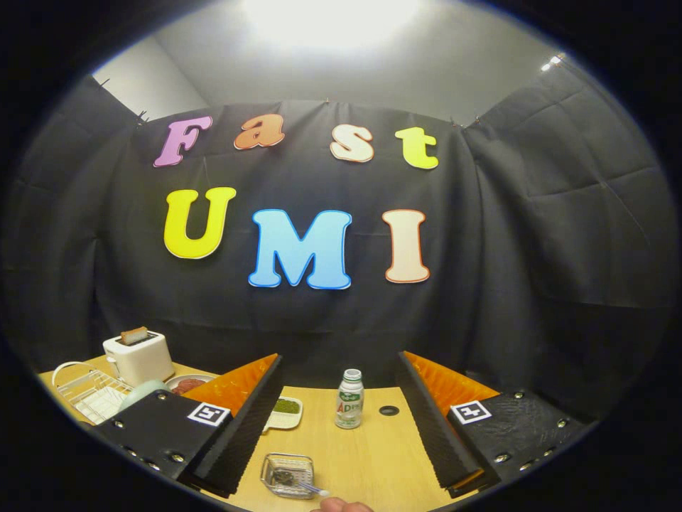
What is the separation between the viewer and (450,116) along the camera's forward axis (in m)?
0.914

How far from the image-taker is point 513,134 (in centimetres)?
62.1

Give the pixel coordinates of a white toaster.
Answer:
(138,356)

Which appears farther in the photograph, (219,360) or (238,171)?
(238,171)

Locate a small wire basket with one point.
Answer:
[288, 474]

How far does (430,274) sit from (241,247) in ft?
2.198

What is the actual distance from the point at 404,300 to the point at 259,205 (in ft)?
2.086

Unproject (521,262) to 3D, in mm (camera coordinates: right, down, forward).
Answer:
(619, 16, 623)

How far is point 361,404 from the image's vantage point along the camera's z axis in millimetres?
397

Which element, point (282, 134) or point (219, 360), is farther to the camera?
point (282, 134)

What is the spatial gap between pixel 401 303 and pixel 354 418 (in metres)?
0.484

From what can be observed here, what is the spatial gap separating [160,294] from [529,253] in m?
1.338

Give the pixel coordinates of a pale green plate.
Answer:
[140, 392]

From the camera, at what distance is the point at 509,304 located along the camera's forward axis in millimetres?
628

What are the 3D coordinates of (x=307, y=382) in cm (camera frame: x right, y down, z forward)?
(-12.3, 52.0, 71.4)

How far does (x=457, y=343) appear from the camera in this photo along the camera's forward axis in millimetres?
746

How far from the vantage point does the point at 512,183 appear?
656mm

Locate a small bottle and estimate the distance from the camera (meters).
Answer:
[349,400], 0.388 meters

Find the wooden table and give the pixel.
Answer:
[373, 455]

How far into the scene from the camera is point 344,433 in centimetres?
38.2

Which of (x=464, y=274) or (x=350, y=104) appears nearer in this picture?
(x=464, y=274)

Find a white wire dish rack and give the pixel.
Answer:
(89,392)

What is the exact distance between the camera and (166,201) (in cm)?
72.4
